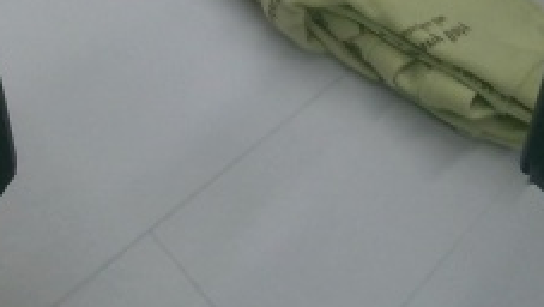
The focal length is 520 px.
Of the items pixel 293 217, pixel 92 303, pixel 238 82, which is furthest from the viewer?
pixel 238 82

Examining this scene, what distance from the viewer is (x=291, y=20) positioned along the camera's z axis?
24.5 centimetres

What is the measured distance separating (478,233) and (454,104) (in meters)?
0.058

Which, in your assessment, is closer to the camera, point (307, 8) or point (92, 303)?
point (92, 303)

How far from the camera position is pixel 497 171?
0.254m

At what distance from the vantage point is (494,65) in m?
0.232

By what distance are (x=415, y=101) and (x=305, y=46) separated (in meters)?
0.061

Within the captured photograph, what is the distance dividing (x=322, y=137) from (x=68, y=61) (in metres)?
0.130

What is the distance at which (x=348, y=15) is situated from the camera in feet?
0.794

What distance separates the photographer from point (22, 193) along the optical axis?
215 mm

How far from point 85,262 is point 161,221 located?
0.035 metres

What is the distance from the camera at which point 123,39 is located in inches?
10.20

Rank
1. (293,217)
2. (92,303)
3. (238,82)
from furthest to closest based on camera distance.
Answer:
1. (238,82)
2. (293,217)
3. (92,303)

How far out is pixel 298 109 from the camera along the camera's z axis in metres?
0.254

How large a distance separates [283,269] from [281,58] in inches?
4.26

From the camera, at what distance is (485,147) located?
0.259 meters

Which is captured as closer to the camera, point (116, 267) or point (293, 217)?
point (116, 267)

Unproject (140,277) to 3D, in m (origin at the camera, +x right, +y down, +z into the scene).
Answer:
(-0.053, 0.049, 0.208)

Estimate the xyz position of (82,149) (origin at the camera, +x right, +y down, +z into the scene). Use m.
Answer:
(-0.085, -0.002, 0.229)

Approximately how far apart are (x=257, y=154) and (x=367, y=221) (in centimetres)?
5.7

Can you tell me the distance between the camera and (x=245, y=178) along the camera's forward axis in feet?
0.767

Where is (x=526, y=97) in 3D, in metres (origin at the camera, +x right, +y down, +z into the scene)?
(0.107, -0.024, 0.228)

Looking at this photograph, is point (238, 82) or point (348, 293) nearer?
point (348, 293)
